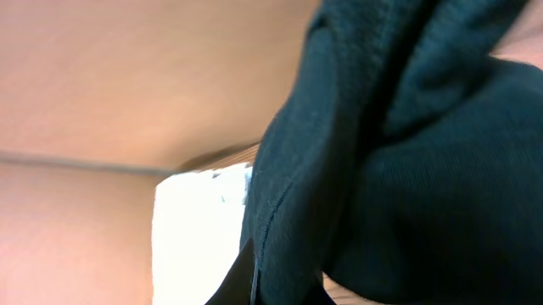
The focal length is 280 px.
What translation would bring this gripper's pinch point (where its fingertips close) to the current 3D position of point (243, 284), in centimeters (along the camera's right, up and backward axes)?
(-0.6, 0.4, 3.3)

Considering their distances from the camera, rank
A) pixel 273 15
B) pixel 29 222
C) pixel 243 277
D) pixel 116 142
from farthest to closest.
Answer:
pixel 29 222, pixel 116 142, pixel 273 15, pixel 243 277

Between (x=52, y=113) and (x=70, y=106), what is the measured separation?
3.2cm

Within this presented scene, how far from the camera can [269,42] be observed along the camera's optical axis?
281 millimetres

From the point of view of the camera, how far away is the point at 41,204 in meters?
0.534

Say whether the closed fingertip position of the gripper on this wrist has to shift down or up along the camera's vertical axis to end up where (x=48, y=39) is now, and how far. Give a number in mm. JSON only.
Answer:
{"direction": "up", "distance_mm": 128}

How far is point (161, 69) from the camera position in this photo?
11.49 inches

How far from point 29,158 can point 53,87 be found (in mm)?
334

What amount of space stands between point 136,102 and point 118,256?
43.8 centimetres

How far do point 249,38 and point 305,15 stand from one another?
58 mm

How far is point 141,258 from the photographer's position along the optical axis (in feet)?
2.134

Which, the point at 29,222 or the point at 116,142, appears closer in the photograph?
the point at 116,142

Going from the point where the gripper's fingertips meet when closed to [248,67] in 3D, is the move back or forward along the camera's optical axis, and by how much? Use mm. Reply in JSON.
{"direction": "forward", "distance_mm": 218}

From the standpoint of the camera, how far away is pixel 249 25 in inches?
10.01

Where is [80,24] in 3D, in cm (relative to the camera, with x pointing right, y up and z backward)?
(-15.4, 10.3, -21.8)

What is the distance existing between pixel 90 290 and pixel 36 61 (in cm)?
49.6

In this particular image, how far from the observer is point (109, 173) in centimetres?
65.6

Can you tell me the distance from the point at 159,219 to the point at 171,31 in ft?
1.276

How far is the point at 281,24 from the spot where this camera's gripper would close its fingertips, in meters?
0.226

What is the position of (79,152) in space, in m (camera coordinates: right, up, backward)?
(-0.350, 0.002, -0.496)

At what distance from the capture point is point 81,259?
556mm

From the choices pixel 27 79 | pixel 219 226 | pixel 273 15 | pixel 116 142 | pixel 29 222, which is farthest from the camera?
pixel 29 222

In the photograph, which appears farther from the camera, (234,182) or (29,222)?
(29,222)

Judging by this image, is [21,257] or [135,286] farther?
[135,286]

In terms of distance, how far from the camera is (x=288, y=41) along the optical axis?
0.283m

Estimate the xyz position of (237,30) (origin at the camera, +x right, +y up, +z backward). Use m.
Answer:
(-0.033, 0.115, -0.257)

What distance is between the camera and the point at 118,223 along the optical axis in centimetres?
63.6
